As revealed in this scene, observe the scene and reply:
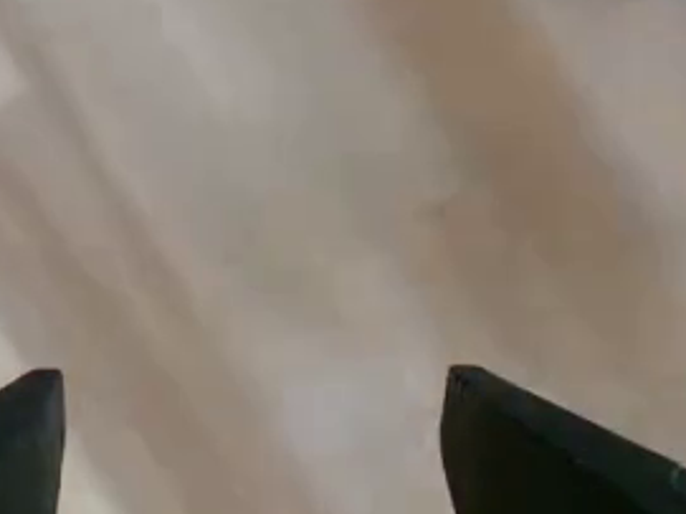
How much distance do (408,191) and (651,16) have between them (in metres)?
0.071

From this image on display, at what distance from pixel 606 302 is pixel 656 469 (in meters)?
0.148

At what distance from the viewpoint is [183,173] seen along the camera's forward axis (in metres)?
0.217

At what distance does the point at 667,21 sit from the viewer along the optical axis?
0.716 ft

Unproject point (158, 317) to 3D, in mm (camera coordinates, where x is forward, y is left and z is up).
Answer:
(220, 51, -17)

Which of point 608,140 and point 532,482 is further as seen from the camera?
point 608,140

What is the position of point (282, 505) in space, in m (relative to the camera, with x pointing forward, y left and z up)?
(0.226, 0.017, -0.068)

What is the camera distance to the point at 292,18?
21.4 centimetres

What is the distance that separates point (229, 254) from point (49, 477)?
132mm

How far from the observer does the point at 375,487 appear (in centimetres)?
22.7

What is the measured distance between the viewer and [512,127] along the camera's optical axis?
219mm

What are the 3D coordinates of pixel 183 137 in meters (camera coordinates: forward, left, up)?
(0.216, 0.043, 0.032)

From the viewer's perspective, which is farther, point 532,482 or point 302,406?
point 302,406

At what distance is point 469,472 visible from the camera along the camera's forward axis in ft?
0.326

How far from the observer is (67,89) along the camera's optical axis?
8.39 inches

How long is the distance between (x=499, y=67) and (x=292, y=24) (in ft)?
0.174

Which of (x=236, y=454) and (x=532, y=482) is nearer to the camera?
(x=532, y=482)

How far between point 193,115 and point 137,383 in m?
0.075

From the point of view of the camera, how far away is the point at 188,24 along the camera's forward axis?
0.699 feet

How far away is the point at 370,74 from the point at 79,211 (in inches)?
3.36

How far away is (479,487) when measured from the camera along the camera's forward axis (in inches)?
3.81
